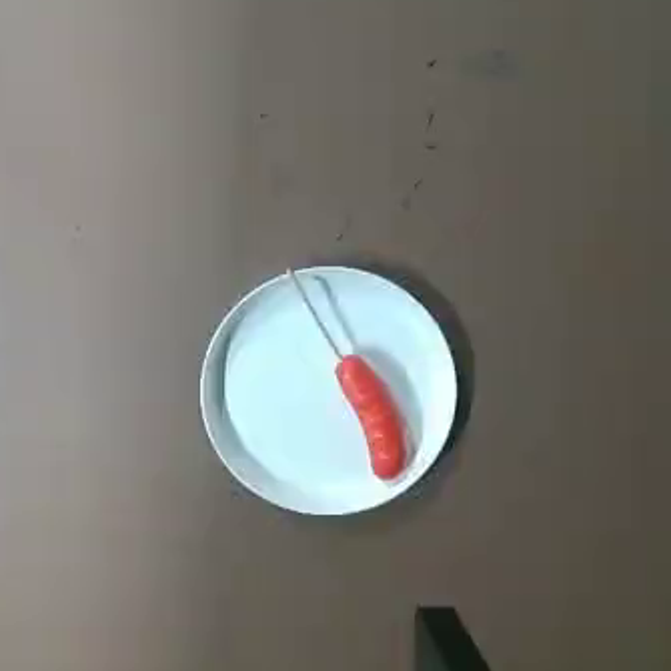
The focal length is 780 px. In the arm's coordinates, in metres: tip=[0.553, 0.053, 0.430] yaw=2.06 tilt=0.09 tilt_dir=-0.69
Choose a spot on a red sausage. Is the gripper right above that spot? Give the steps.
Red sausage: pixel (361, 383)
Going straight down, the gripper lands at: (270, 331)
Gap right in the image: about 0.064 m
Gap up in the image: about -0.034 m
Image right, in the arm's axes = (cos(yaw), sin(yaw)) = (cos(2.06), sin(2.06)) = (-0.470, 0.883)
Image up, in the arm's axes = (-sin(yaw), cos(yaw)) = (-0.883, -0.470)
Move = gap right * image right + gap up * image up = 0.064 * (-0.470, 0.883) + (-0.034) * (-0.883, -0.470) = (0.000, 0.072) m
New position = tip + move = (0.553, 0.053) + (0.000, 0.072) = (0.553, 0.125) m
Distance to move = sqrt(0.000^2 + 0.072^2) = 0.072 m
Lined up (within 0.02 m)? 0.072 >= 0.02, so no
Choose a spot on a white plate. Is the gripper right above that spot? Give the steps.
White plate: pixel (281, 423)
Going straight down, the gripper lands at: (270, 331)
Gap right in the image: about 0.008 m
Gap up in the image: about -0.070 m
Image right, in the arm's axes = (cos(yaw), sin(yaw)) = (cos(2.06), sin(2.06)) = (-0.470, 0.883)
Image up, in the arm's axes = (-sin(yaw), cos(yaw)) = (-0.883, -0.470)
Move = gap right * image right + gap up * image up = 0.008 * (-0.470, 0.883) + (-0.070) * (-0.883, -0.470) = (0.058, 0.040) m
New position = tip + move = (0.553, 0.053) + (0.058, 0.040) = (0.611, 0.093) m
Distance to move = sqrt(0.058^2 + 0.040^2) = 0.070 m
Lined up (within 0.02 m)? 0.070 >= 0.02, so no
